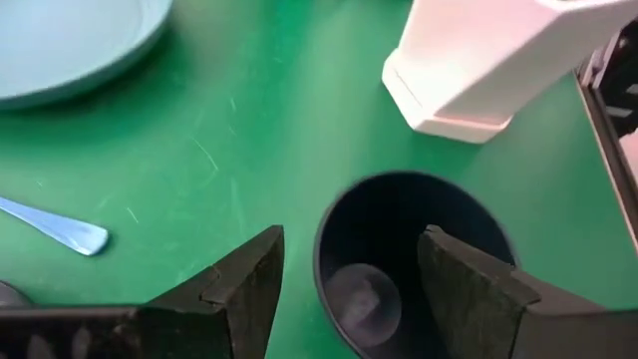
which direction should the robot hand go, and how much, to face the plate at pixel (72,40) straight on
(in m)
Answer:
Left by 0.236 m, then up by 0.078 m
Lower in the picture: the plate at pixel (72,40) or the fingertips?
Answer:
The fingertips
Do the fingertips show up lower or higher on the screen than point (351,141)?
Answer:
Lower
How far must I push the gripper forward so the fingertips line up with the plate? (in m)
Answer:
0.216 m
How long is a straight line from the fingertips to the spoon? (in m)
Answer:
0.202 m
